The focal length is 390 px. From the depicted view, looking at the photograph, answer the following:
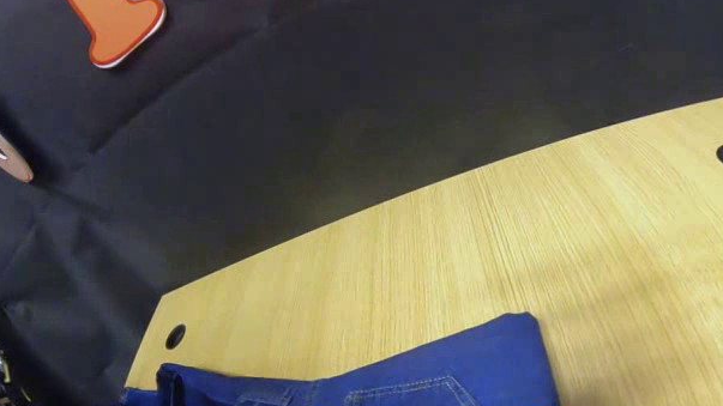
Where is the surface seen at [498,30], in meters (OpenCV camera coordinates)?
(0.131, -0.210, 0.346)

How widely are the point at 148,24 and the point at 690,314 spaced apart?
58.3cm

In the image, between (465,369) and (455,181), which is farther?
(455,181)

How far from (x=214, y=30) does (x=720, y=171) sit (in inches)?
21.75

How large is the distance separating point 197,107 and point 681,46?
22.92 inches

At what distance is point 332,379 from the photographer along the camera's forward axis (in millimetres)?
272

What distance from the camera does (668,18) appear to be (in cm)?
29.5

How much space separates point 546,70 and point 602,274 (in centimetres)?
26.1

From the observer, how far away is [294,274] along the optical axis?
0.485 metres

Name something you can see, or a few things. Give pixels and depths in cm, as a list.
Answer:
- pale wooden desk [669,301]: 21.5 cm

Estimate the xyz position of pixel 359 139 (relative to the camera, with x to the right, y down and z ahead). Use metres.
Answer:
(-0.004, -0.085, 0.446)

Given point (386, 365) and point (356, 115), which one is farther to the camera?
point (356, 115)

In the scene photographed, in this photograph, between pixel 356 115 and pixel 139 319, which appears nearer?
pixel 356 115

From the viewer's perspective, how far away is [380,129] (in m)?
0.435

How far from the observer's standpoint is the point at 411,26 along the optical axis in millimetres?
349

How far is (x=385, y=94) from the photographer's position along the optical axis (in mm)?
404

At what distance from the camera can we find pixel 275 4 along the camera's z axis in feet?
1.081

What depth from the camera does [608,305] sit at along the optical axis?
244 millimetres
